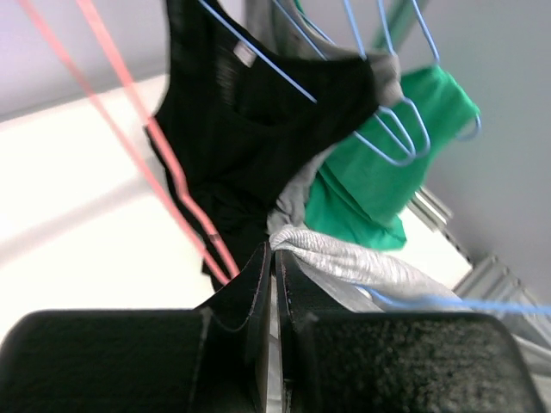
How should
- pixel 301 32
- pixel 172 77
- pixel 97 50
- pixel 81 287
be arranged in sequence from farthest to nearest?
pixel 97 50 > pixel 81 287 > pixel 172 77 > pixel 301 32

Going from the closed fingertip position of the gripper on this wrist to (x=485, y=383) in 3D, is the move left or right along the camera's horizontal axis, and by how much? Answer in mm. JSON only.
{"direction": "right", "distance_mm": 20}

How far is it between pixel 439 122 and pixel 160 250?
0.433m

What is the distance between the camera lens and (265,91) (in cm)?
39.7

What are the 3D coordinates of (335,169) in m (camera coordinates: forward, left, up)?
(0.555, -0.095, 0.069)

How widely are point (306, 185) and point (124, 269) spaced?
1.004ft

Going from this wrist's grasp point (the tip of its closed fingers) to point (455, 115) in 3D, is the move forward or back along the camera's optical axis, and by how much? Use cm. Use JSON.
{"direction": "forward", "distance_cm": 17.9}

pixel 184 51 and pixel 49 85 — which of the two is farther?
pixel 49 85

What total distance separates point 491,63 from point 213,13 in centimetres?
43.0

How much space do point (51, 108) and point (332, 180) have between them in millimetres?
536

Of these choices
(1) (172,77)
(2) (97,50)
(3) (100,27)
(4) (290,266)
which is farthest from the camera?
(2) (97,50)

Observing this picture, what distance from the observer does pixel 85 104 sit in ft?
2.111

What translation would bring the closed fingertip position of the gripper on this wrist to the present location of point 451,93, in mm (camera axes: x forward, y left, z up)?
(173, -169, 131)

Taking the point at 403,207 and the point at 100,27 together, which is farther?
the point at 100,27

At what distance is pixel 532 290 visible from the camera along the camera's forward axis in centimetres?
65.9

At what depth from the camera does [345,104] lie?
0.323 meters

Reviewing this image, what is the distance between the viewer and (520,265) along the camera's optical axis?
2.138ft

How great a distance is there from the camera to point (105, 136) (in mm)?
618

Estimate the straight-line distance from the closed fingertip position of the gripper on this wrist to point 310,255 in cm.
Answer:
1.6

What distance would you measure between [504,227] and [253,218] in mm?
478

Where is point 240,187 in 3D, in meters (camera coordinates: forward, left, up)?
(0.527, 0.057, 0.038)

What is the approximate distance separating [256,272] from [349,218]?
1.724 feet

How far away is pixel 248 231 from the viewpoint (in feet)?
1.796

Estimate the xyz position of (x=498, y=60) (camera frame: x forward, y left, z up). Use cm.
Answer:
(51.2, -33.8, 23.2)

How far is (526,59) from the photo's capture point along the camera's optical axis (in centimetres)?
48.5

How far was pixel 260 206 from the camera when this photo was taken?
1.841 ft
